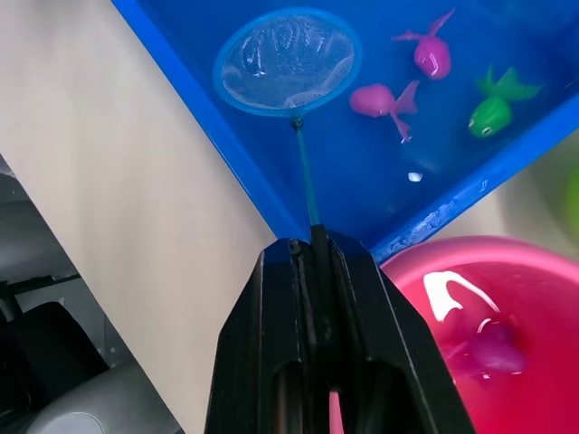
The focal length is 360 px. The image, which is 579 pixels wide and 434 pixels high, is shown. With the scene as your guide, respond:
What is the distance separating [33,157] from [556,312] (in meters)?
0.328

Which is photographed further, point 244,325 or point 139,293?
point 139,293

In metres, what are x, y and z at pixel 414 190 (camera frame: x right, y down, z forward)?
(0.068, -0.013, 0.192)

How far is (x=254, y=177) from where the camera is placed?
17.3 centimetres

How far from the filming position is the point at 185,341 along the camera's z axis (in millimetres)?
217

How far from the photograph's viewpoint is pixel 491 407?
0.565 ft

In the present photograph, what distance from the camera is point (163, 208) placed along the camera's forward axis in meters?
0.234

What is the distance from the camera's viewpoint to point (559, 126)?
15.3 centimetres

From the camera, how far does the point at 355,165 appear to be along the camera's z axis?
198 mm

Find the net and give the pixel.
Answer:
(288, 61)

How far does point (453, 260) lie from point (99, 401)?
0.341 m

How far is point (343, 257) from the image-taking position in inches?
2.90

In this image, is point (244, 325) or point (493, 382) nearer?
point (244, 325)

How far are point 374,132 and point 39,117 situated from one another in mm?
243

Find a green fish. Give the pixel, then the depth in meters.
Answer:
(493, 104), 0.183 meters

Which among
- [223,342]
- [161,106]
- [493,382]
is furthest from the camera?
[161,106]

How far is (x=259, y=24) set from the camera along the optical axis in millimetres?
183

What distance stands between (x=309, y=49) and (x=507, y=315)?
0.166m

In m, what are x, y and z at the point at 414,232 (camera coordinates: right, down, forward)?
(0.055, 0.008, 0.156)
